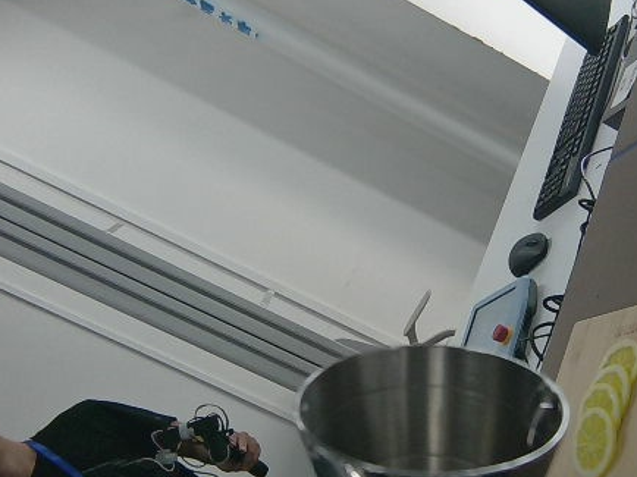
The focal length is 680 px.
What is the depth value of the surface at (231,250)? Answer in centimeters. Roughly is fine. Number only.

273

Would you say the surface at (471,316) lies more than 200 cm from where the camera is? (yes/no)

no

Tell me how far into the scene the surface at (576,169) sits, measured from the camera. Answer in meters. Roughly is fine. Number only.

1.20

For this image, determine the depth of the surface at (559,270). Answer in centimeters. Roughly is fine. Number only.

109

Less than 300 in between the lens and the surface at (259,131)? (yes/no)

yes

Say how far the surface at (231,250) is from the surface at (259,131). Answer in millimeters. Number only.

535

